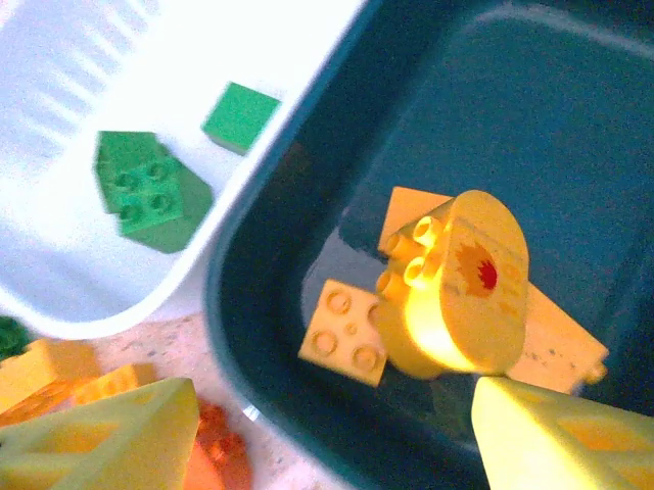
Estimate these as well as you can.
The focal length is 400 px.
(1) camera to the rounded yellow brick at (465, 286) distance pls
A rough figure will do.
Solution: Its depth is about 5 in.
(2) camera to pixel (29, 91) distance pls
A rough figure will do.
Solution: Its depth is about 8 in.
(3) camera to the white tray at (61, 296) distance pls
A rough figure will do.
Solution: Its depth is about 7 in.
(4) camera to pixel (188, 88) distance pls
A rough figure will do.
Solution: Its depth is about 9 in.
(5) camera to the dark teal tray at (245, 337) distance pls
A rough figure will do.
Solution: Its depth is about 6 in.
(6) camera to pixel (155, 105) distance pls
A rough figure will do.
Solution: Its depth is about 9 in.
